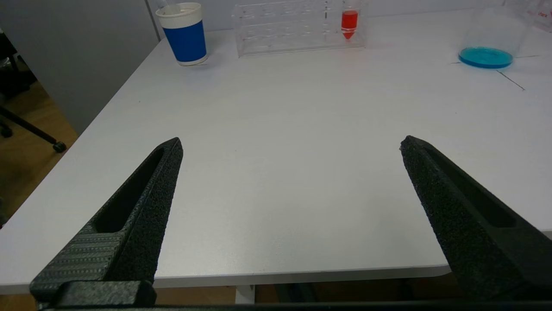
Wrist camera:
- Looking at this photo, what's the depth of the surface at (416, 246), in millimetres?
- 222 millimetres
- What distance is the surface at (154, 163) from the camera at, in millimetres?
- 101 millimetres
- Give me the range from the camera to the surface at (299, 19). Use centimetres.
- 60.9 centimetres
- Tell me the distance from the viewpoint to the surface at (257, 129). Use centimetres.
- 35.5 centimetres
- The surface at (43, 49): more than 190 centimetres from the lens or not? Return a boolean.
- false
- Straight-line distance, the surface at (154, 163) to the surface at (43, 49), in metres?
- 0.979 metres
